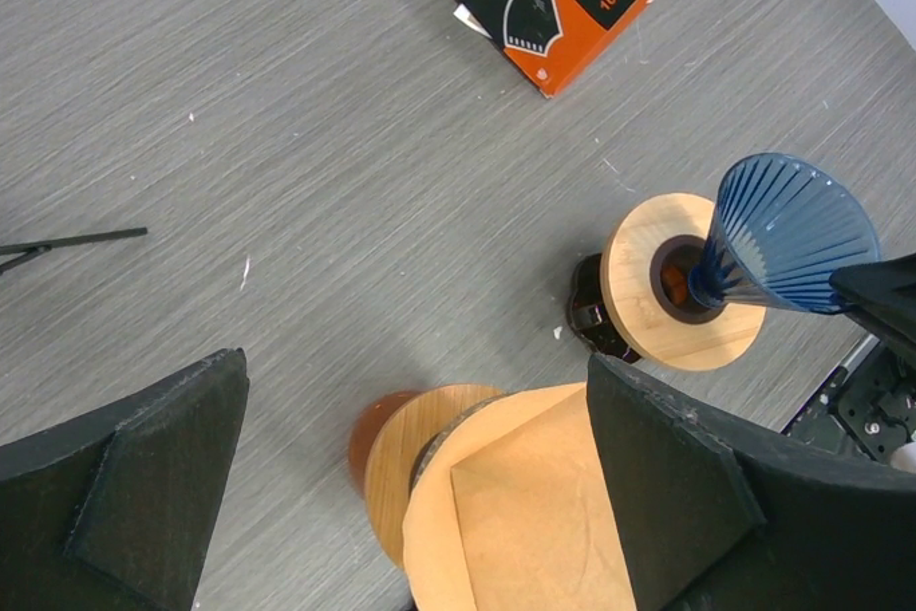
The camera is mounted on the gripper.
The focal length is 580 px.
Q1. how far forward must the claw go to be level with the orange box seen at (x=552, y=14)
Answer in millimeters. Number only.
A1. 348

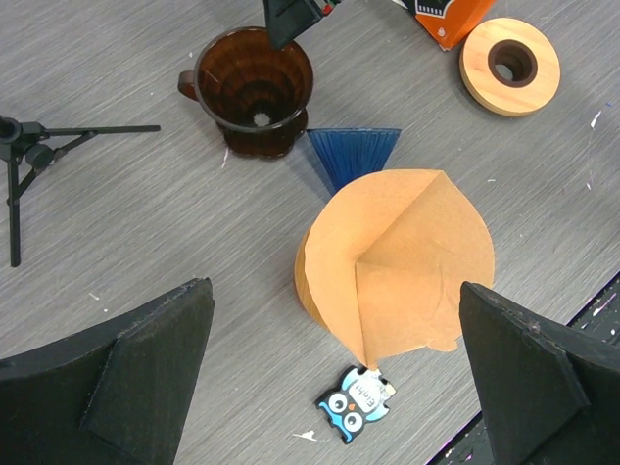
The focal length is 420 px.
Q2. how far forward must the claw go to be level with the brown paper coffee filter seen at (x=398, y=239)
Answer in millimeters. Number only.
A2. 99

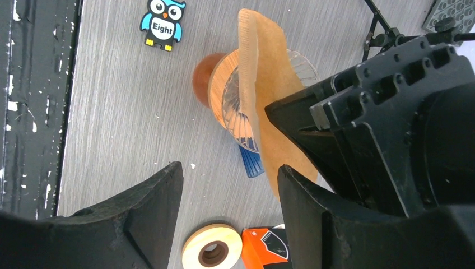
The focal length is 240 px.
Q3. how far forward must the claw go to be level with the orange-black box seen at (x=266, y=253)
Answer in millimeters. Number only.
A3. 41

